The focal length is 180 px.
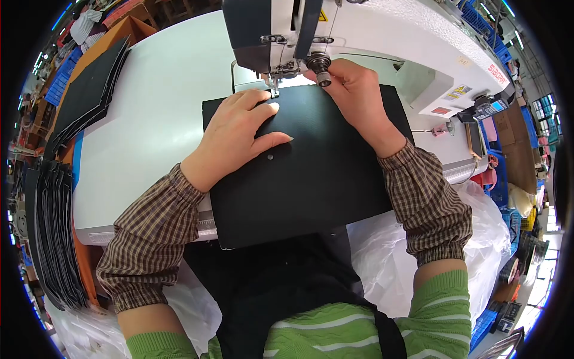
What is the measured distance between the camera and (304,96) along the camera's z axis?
27.4cm

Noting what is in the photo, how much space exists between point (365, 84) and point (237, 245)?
0.863ft

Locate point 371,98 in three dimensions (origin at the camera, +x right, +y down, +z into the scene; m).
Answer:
(0.095, -0.099, 0.175)

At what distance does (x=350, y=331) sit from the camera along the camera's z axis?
0.594 feet

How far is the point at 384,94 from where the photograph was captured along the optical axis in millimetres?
288

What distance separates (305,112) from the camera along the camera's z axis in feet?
0.89

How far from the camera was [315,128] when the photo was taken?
274 millimetres

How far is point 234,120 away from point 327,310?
29.3cm

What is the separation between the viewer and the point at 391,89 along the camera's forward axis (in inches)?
11.21

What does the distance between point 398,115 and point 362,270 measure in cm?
43.5

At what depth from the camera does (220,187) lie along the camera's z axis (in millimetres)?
240

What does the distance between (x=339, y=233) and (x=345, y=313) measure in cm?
23.9

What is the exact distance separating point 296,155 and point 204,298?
0.72 m

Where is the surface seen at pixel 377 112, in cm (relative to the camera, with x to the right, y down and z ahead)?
(10.5, -8.5, 18.4)

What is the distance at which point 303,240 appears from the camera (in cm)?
41.8

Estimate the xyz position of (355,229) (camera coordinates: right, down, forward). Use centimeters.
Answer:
(23.3, 15.1, 59.4)

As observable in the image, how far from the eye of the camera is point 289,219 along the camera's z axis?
26.2 centimetres
